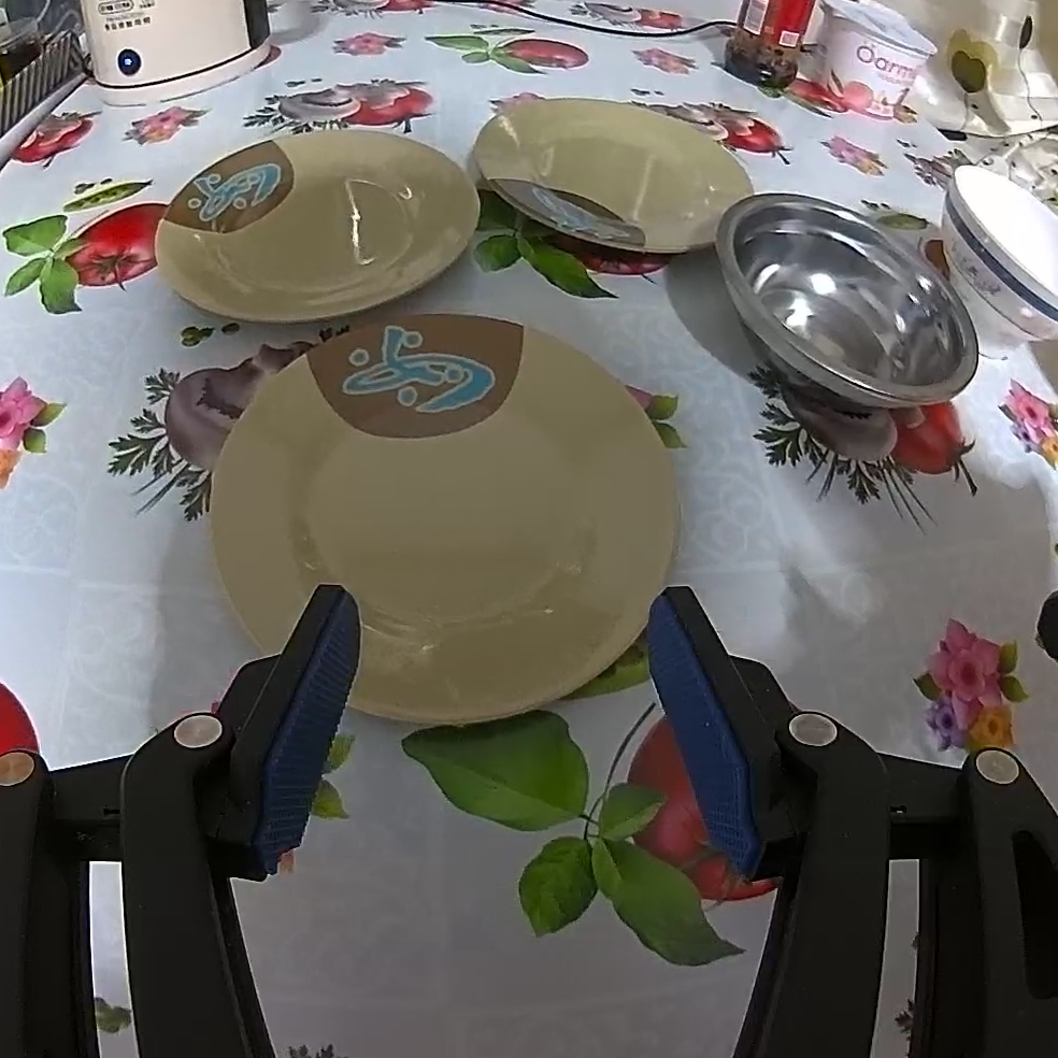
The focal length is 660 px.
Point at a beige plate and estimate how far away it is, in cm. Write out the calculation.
Location: (462, 471)
Edge pixels: (211, 519), (676, 519)
Span in the image = 676 - 211 = 465 px
True span ≈ 14.8 cm
Distance = focal length * true span / span in the image = 660 * 14.8 / 465 = 21.0 cm
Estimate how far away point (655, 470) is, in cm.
21.7
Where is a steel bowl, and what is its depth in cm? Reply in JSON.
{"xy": [852, 315], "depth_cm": 29.1}
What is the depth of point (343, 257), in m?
0.282
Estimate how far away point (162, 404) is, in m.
0.233
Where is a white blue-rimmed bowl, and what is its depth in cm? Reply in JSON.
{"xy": [1025, 272], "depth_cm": 22.5}
